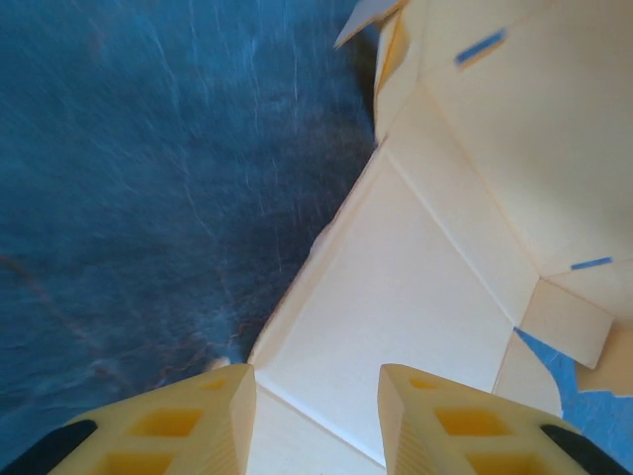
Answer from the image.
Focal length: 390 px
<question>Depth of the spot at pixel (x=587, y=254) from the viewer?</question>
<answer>20.7 cm</answer>
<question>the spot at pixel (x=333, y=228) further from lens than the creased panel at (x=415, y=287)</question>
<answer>no</answer>
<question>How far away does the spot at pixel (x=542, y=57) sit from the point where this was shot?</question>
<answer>14.3 cm</answer>
